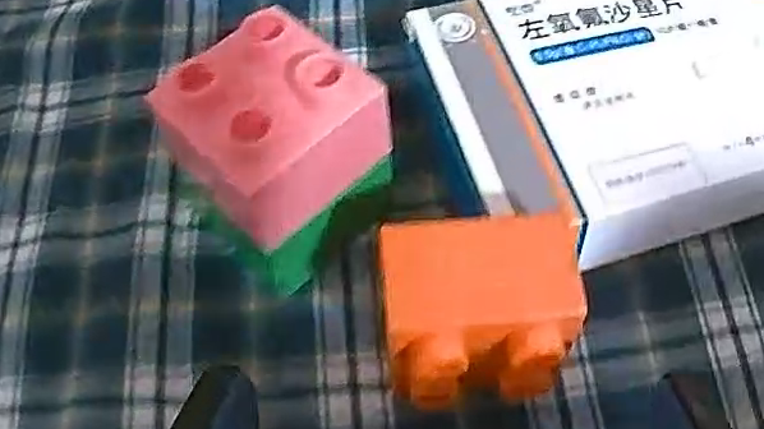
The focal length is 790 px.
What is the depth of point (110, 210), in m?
0.160
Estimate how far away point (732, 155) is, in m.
0.150
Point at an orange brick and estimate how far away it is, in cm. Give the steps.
Pixel: (481, 307)
Endpoints: (383, 319), (585, 297)
Size in pixels = √((585 − 383)² + (319 − 297)²) = 203 px
Physical size ≈ 3.1 cm
Distance = focal length × physical size / size in pixels = 790 × 3.1 / 203 = 12.1 cm
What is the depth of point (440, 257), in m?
0.123
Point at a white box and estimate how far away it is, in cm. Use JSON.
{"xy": [663, 102], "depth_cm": 15.7}
